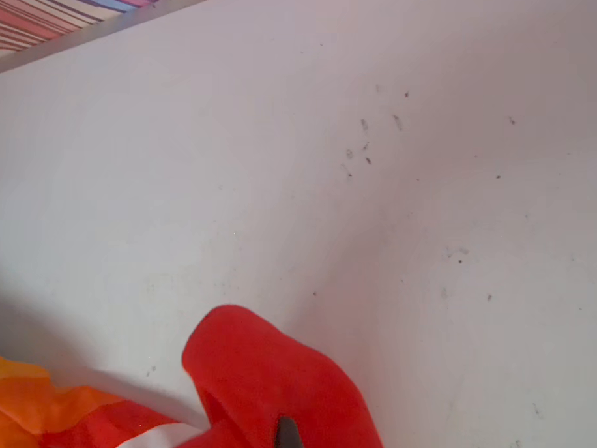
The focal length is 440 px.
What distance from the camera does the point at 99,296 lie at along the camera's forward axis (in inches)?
13.50

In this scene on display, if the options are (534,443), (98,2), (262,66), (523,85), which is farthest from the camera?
(98,2)

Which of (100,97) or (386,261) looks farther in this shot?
(100,97)

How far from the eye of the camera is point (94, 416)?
11.42 inches

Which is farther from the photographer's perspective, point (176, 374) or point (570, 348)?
point (176, 374)

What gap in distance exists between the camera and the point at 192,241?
337mm

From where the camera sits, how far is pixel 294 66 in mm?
358

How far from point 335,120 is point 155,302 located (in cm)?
18.8

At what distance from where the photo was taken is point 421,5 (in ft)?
1.13

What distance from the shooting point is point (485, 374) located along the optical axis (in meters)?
0.27

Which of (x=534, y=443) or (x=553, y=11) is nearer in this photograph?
(x=534, y=443)

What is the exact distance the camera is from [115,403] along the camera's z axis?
304 mm

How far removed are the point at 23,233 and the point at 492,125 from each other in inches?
15.39

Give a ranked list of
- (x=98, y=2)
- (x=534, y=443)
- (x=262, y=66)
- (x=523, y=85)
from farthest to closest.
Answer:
(x=98, y=2)
(x=262, y=66)
(x=523, y=85)
(x=534, y=443)

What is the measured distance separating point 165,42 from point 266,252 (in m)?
0.22

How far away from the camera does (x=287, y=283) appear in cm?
31.1

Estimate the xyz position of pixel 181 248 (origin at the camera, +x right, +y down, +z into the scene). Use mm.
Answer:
(-92, 17, 338)

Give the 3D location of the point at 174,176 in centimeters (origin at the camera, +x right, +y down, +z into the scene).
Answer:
(-10.3, -3.7, 35.7)

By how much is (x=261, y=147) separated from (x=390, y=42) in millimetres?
128

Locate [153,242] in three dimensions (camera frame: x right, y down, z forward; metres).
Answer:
(-0.116, 0.013, 0.345)

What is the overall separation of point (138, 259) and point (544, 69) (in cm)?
32.7

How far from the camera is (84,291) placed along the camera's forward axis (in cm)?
34.8

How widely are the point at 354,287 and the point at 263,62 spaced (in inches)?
7.60
